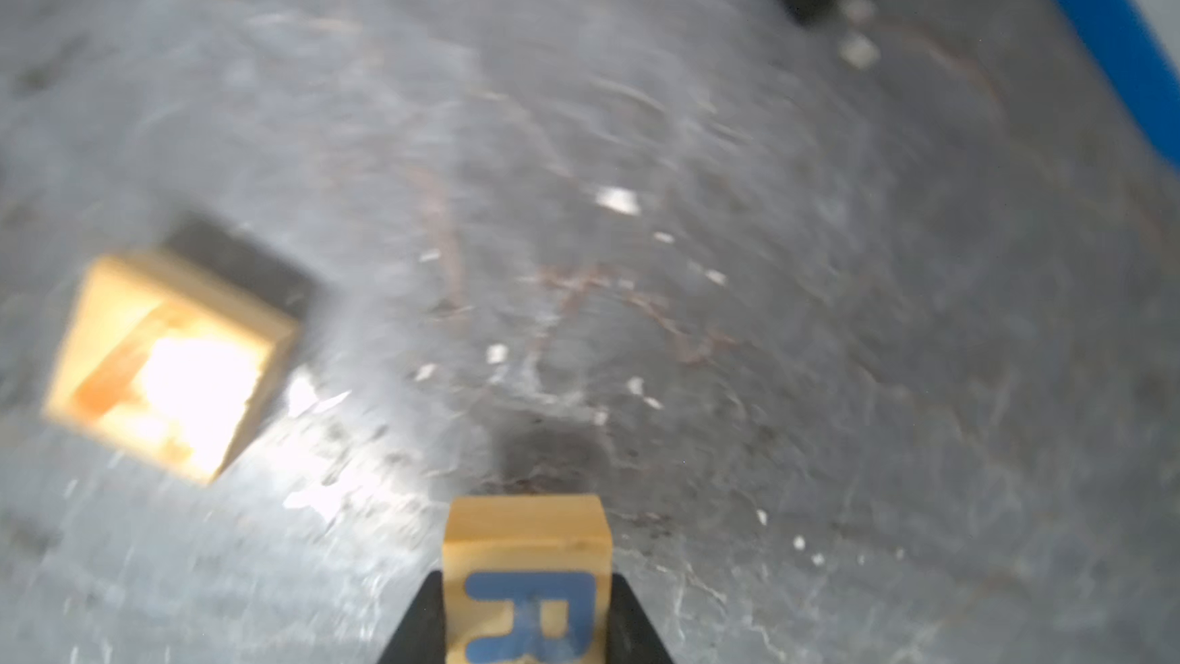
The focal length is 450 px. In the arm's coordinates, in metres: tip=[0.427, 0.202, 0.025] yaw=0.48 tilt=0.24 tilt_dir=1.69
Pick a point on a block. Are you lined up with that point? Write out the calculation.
Block: at (527, 548)
Spot straight below the gripper: (536, 593)
Gap right in the image ≈ -0.003 m
Gap up in the image ≈ 0.018 m
Image right, in the arm's axes = (cos(yaw), sin(yaw)) = (cos(0.48), sin(0.48)) = (0.887, 0.462)
Image up, in the arm's axes = (-sin(yaw), cos(yaw)) = (-0.462, 0.887)
Move = gap right × image right + gap up × image up = -0.003 × (0.887, 0.462) + 0.018 × (-0.462, 0.887) = (-0.011, 0.015) m
New position = tip + move = (0.427, 0.202) + (-0.011, 0.015) = (0.416, 0.217) m
Length of the move = √((-0.011)² + 0.015²) = 0.019 m
Lined up (within 0.02 m)? 0.019 < 0.02, so yes
